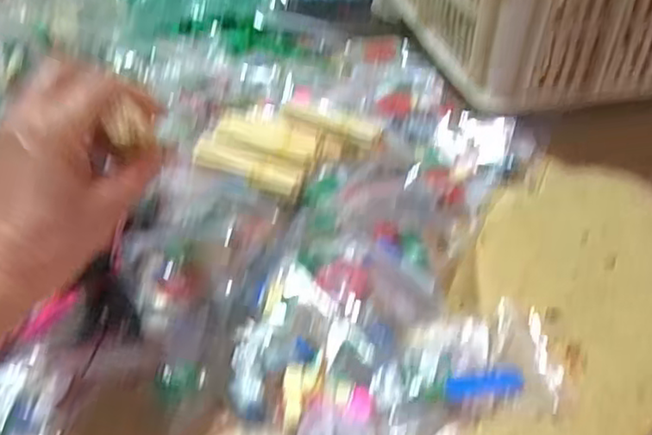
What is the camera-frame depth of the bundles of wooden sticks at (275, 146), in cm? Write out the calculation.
Edge pixels: (192, 159), (381, 129)
True span across the line of sight ≈ 14.4 cm
Span in the image = √((381 − 192)² + (159 − 129)²) = 191 px
Focal length ≈ 670 px
Depth = focal length × true span ÷ span in the image = 670 × 14.4 ÷ 191 = 50.5 cm
